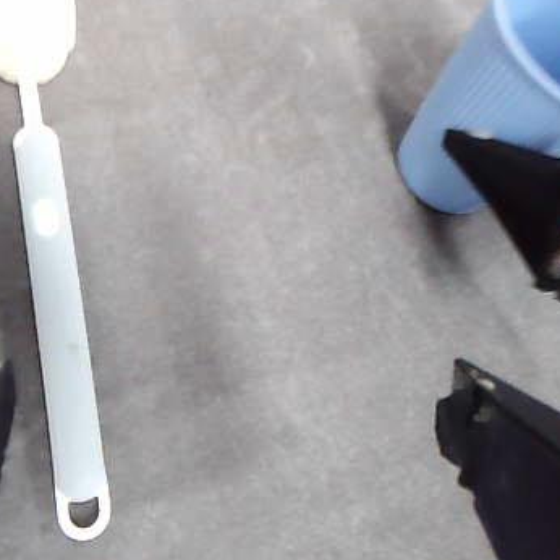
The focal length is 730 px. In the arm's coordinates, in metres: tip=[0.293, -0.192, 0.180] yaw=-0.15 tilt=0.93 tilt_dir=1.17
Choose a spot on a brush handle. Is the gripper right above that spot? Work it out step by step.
Brush handle: at (78, 463)
Going straight down, the gripper lands at: (93, 533)
Offset right in the image ≈ -0.009 m
Offset up in the image ≈ 0.024 m
Image right, in the arm's axes = (cos(yaw), sin(yaw)) = (cos(-0.15), sin(-0.15)) = (0.989, -0.149)
Image up, in the arm's axes = (-sin(yaw), cos(yaw)) = (0.149, 0.989)
Move = offset right * image right + offset up * image up = -0.009 * (0.989, -0.149) + 0.024 * (0.149, 0.989) = (-0.005, 0.025) m
Goal = tip + move = (0.293, -0.192) + (-0.005, 0.025) = (0.288, -0.167) m
Length of the move = sqrt((-0.005)^2 + 0.025^2) = 0.025 m
Lined up (within 0.02 m)? 0.025 >= 0.02, so no
